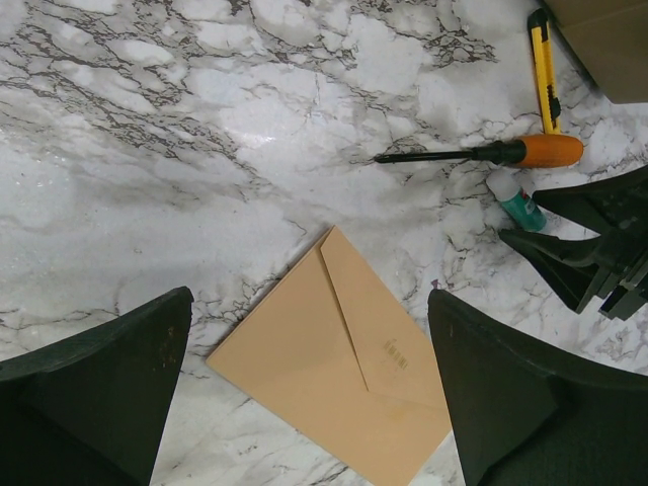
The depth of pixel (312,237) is 24.5 cm.
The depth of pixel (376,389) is 29.0 cm.
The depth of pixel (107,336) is 9.6 cm.
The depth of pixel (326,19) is 22.2 cm.
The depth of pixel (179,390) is 22.3 cm.
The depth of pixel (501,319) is 35.0 cm.
